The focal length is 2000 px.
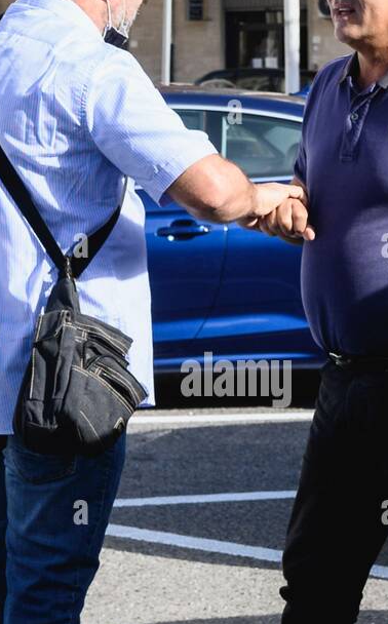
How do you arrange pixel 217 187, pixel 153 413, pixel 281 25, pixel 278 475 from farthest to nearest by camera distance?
pixel 281 25 > pixel 153 413 > pixel 278 475 > pixel 217 187

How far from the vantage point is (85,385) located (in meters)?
3.86

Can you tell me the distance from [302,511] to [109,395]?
0.63 metres

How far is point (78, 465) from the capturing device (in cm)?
397

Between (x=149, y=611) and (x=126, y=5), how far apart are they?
268 cm

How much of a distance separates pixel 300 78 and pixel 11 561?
27.5 m

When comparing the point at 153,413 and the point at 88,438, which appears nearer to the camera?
the point at 88,438

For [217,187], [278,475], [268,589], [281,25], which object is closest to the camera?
[217,187]

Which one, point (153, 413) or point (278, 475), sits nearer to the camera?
point (278, 475)

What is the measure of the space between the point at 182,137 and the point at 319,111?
0.60 metres

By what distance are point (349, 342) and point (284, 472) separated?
175 inches

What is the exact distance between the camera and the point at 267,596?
21.0 feet

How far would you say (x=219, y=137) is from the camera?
10602 mm

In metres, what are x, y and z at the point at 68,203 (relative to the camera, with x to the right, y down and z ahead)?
(-0.24, -0.21, 3.89)

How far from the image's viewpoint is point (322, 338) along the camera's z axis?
4.29 meters

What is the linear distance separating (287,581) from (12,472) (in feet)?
2.28

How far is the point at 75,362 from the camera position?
3862 mm

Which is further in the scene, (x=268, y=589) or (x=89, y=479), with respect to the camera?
(x=268, y=589)

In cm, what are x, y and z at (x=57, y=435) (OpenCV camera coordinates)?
(-26, 24, 386)

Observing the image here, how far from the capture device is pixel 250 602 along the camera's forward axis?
6.32 meters

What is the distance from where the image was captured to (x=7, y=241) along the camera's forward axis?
3902 mm

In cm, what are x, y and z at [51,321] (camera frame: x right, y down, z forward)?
(-27, 2, 386)

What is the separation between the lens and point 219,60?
39.6 metres
